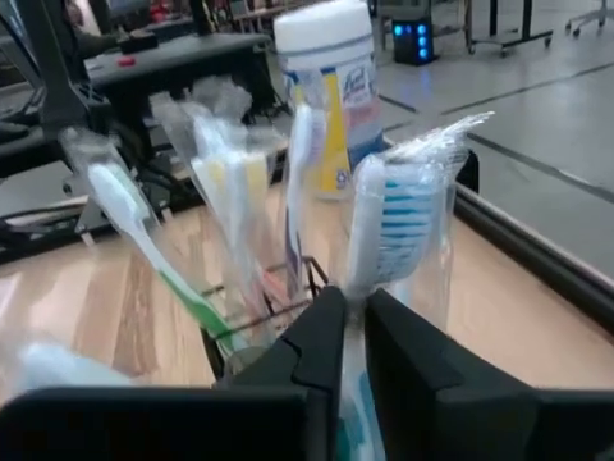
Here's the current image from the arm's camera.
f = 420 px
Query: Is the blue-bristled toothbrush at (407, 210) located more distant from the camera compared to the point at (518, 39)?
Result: no
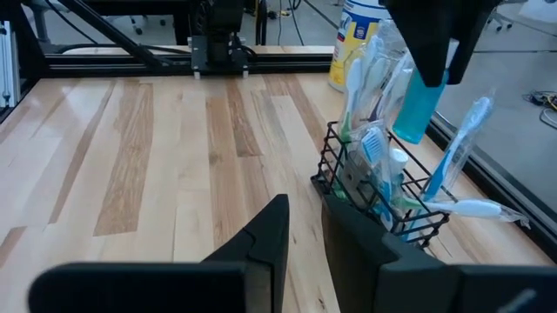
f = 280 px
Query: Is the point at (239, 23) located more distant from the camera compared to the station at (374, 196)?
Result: yes
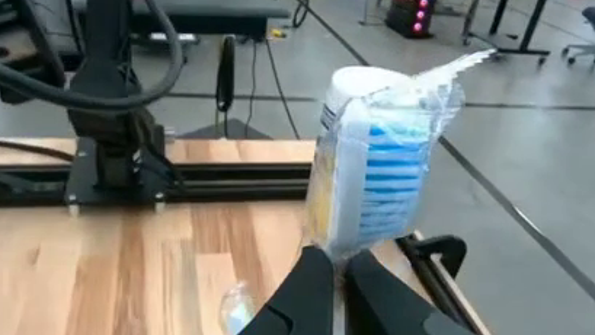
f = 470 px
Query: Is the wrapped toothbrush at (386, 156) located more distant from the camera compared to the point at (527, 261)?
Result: no
